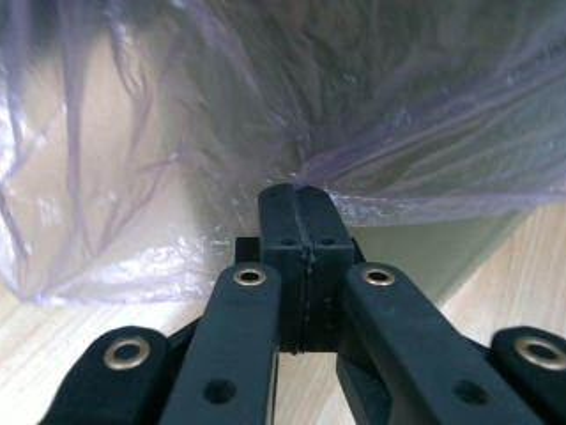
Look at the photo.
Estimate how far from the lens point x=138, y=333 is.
About 0.06 m.
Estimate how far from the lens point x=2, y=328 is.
About 0.20 m.
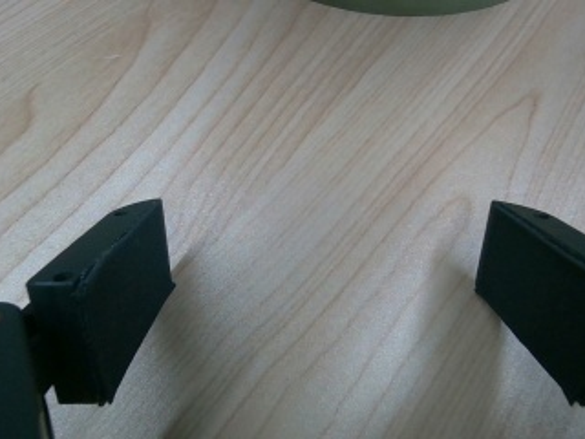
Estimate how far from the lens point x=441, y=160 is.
About 0.12 m.
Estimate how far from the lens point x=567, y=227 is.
About 0.08 m.
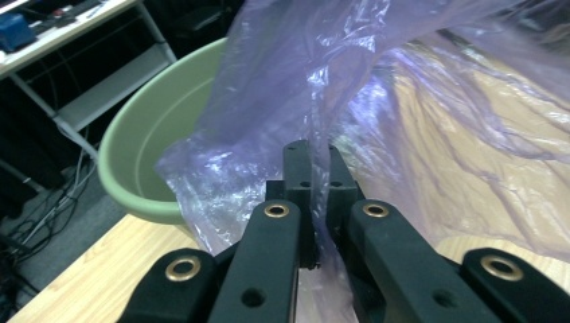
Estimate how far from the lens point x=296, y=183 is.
About 0.09 m.
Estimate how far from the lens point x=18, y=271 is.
About 1.34 m.
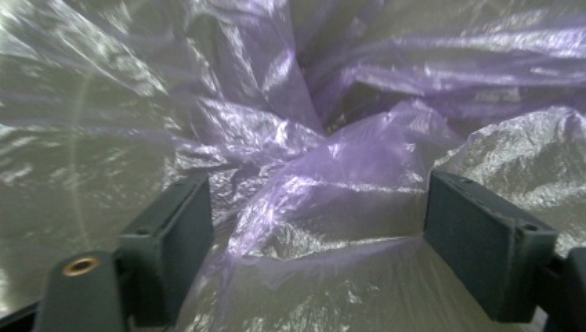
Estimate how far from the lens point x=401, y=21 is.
About 0.15 m.
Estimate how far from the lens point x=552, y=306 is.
About 0.06 m.
